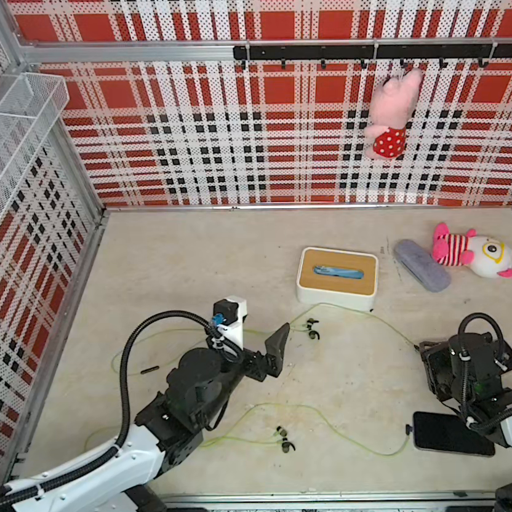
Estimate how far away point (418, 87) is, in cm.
93.9
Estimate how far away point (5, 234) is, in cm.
89.3
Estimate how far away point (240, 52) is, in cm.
89.6
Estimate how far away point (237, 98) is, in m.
1.027
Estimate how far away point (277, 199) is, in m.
1.275
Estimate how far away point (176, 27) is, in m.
0.893
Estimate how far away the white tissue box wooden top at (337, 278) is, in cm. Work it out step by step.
True size ≈ 18.6 cm
Edge pixels: (296, 272), (378, 284)
Apparent size = √((378 − 296)² + (284 − 272)²) = 83 px
Focal length ≈ 450 px
Distance from the camera = focal length × true size ÷ apparent size = 450 × 18.6 ÷ 83 = 100.8 cm
